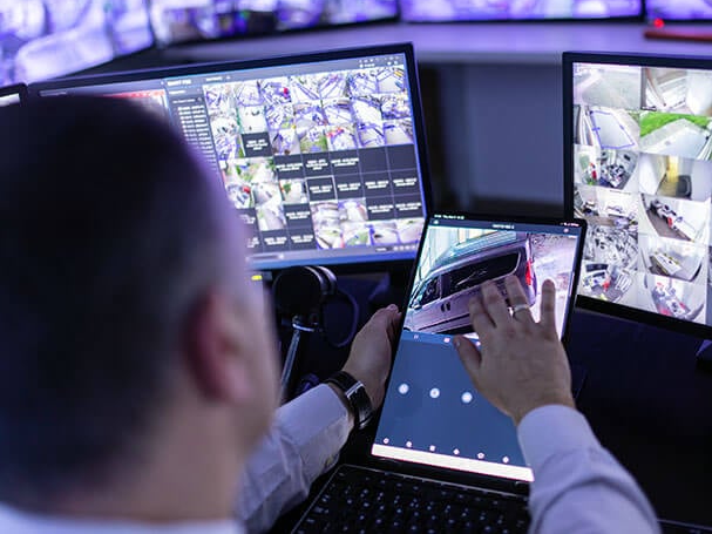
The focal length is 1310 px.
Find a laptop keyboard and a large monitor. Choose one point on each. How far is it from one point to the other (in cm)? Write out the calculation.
Laptop keyboard: pixel (411, 506), depth ≈ 148.0 cm
Large monitor: pixel (302, 147), depth ≈ 181.0 cm
Offset in the image plane ≈ 45.1 cm
Depth offset = 181.0 − 148.0 = 33.0 cm
Straight-line distance = √(offset in the image plane² + depth offset²) = √(45.1² + 33.0²) = 55.9 cm
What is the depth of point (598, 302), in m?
1.71
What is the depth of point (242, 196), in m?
1.85
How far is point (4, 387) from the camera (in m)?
1.05
